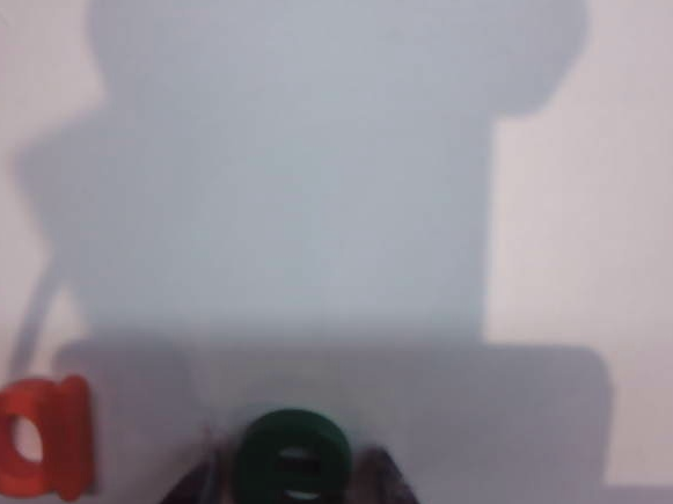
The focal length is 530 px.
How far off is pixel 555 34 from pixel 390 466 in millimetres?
77

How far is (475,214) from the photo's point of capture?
0.092 metres

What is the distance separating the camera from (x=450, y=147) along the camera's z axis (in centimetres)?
9.1

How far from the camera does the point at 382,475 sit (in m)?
0.088

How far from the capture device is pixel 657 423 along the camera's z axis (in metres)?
0.098

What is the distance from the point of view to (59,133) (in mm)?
92

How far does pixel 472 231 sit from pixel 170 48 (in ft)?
0.197

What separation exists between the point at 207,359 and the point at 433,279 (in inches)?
1.75

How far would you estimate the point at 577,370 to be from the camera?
0.318 ft

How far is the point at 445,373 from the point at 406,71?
0.179 feet

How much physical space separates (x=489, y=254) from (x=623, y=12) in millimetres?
45

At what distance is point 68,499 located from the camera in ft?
0.327

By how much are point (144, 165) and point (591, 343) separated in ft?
0.283

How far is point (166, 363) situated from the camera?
0.325 feet

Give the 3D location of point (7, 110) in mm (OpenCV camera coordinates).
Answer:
(-56, -24, 92)

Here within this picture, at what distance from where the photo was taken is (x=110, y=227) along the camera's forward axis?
3.74 inches

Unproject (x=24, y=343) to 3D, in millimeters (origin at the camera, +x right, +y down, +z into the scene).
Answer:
(-58, 17, 99)

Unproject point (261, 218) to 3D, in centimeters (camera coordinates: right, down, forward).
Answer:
(-1.3, -0.6, 9.4)
